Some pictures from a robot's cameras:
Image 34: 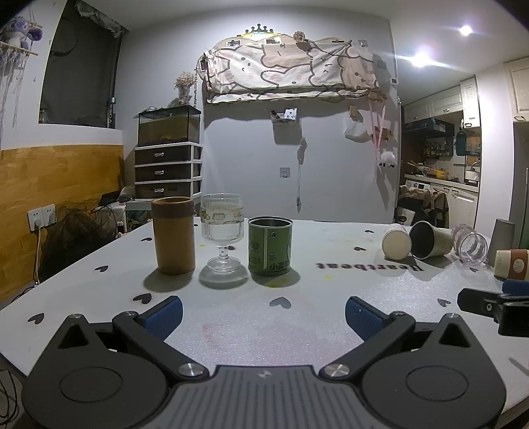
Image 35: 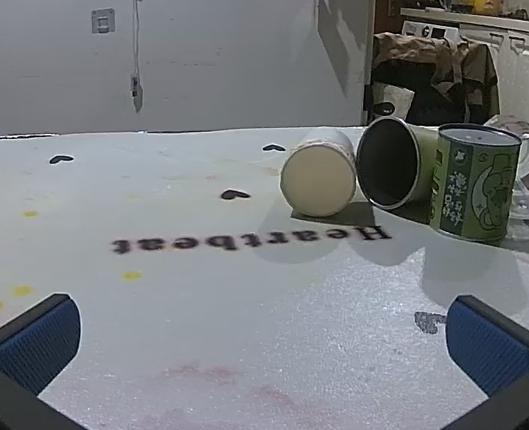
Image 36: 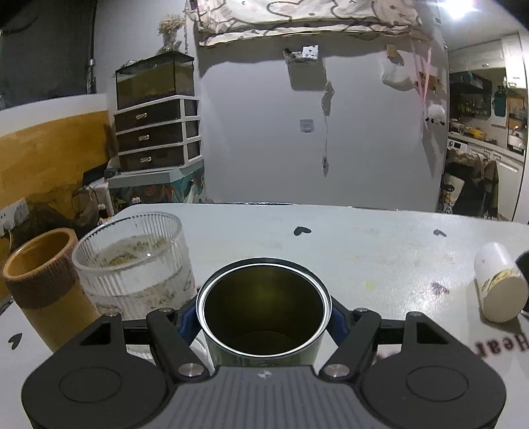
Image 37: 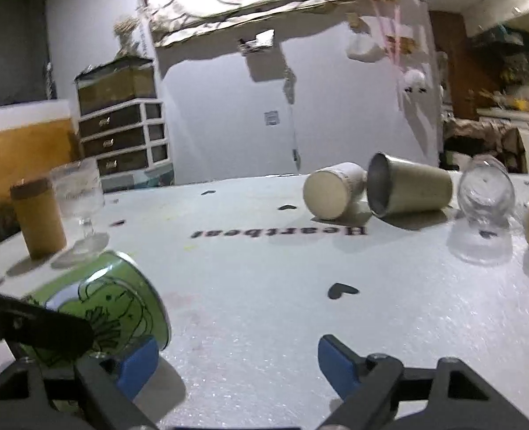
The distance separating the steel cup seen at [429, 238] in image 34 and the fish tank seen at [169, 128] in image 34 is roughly one hundred twenty-two centimetres.
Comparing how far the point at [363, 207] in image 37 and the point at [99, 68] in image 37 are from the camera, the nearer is the point at [363, 207] in image 37.
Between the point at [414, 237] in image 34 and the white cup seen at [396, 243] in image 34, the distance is eight centimetres.
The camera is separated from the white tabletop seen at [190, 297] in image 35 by thirty-five centimetres.
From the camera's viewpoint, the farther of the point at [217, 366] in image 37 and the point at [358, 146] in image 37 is the point at [358, 146] in image 37.
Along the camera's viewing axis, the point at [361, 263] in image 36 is thirty centimetres out.
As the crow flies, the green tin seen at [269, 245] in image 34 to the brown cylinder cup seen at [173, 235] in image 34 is fifteen centimetres.
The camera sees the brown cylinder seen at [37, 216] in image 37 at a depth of forty centimetres.
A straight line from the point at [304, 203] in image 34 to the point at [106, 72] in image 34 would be one hundred fifty-five centimetres long.
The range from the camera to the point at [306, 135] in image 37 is one hundred twenty-eight centimetres.
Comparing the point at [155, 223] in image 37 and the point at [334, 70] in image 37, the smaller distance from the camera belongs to the point at [155, 223] in image 37.
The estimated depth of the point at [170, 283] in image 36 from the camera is thirteen centimetres.
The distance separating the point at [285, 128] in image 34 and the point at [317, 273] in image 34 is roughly one hundred six centimetres.
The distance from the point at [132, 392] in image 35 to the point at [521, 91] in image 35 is two hundred forty-one centimetres.
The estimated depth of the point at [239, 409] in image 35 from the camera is twenty-five centimetres.
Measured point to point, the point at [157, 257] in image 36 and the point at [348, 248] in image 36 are twenty-eight centimetres apart.
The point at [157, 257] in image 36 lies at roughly twelve centimetres from the camera.
